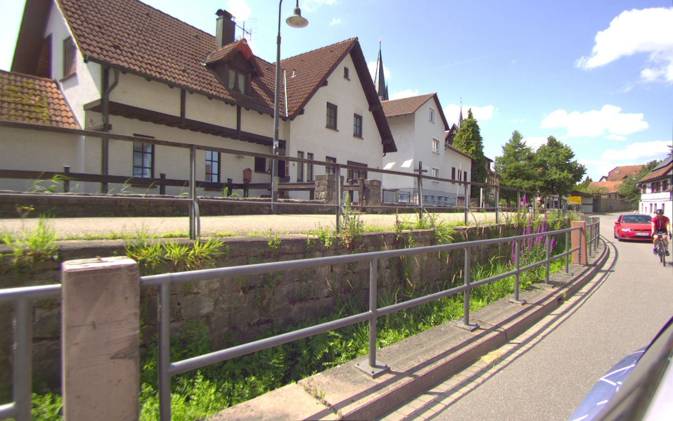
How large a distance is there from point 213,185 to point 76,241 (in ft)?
31.5

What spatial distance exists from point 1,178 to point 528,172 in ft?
238

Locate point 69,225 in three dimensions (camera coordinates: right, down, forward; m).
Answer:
(-2.93, 0.21, 3.89)

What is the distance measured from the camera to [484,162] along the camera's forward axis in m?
45.5

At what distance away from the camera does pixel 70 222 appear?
4.37 meters

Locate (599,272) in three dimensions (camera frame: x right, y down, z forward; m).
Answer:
(6.54, 1.54, 8.51)

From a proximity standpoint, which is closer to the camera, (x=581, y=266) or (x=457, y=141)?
(x=581, y=266)

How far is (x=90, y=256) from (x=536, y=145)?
78.4m

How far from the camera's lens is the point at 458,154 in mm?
40729

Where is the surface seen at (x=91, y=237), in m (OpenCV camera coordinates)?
(-2.22, 0.28, 3.22)

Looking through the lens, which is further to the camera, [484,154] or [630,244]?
[484,154]

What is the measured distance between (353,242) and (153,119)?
10342 mm

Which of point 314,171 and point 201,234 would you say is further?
point 314,171

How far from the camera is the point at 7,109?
32.2ft

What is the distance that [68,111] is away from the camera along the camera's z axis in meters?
11.0

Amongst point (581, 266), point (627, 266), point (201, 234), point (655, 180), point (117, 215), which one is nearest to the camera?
point (201, 234)

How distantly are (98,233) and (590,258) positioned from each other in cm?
1192

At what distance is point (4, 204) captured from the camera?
485cm

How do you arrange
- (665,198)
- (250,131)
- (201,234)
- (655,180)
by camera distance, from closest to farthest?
(201,234) < (250,131) < (665,198) < (655,180)

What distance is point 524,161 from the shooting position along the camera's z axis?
212 ft

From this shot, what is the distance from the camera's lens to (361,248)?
15.7 ft

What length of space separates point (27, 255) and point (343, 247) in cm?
314

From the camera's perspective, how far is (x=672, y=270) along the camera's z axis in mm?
8828
